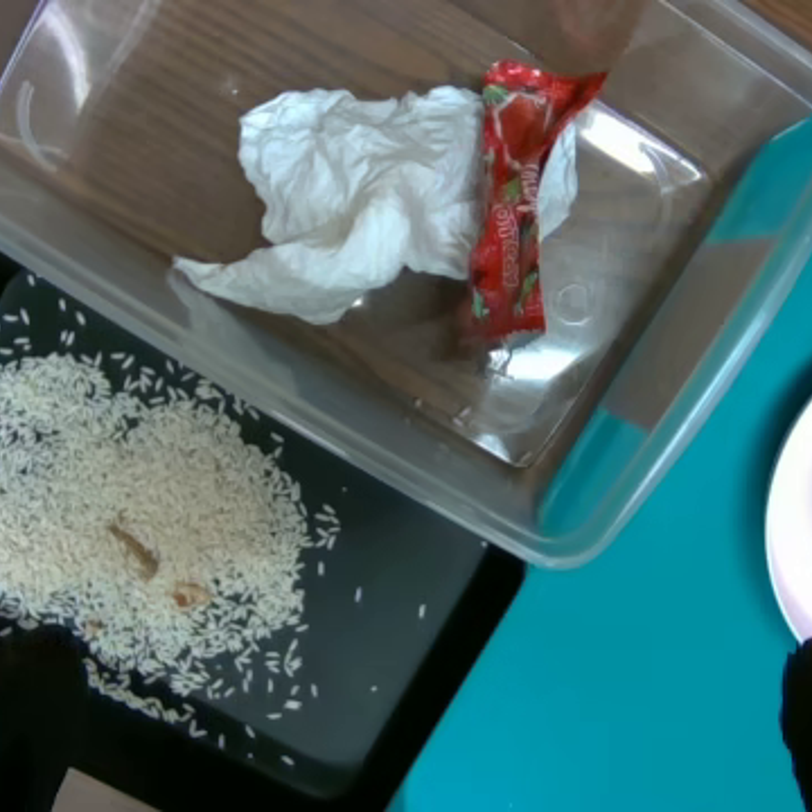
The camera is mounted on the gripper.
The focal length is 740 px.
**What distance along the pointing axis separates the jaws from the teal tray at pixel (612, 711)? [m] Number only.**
0.182

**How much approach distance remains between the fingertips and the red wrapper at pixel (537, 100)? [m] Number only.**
0.253

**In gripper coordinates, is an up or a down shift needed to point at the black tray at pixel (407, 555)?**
down

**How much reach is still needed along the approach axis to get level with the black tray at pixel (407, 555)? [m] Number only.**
0.206

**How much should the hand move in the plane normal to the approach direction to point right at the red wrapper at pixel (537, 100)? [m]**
right: 0.041 / up: 0.054

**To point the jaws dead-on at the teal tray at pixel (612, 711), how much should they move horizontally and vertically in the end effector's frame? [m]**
right: 0.084 / down: 0.215

